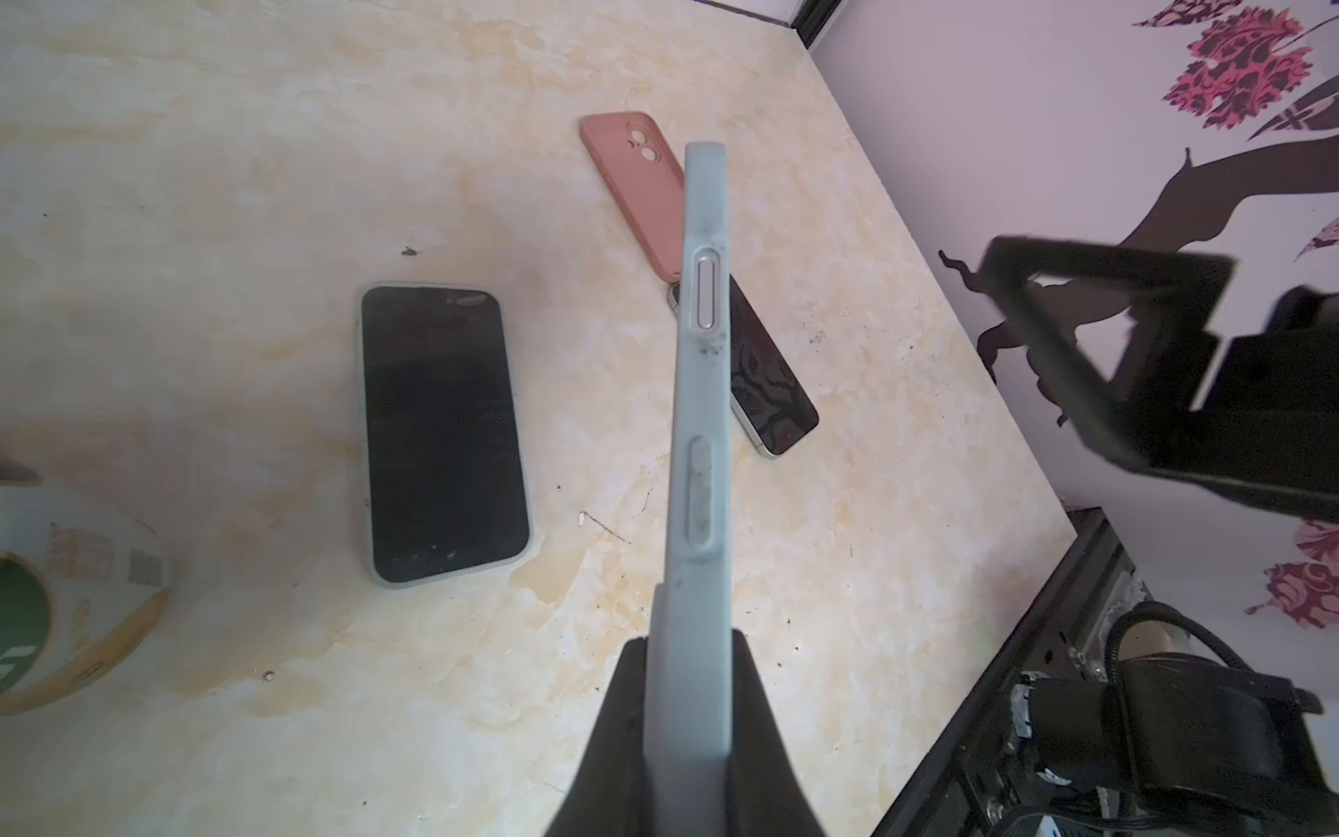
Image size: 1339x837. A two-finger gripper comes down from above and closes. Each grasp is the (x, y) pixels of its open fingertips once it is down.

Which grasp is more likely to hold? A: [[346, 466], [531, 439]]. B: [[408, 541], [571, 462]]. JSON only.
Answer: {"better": "A", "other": "finger_hits_object"}

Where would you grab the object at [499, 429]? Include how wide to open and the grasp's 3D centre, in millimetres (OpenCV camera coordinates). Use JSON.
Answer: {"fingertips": [[342, 435], [528, 416]], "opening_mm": 90, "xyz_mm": [-126, 14, 252]}

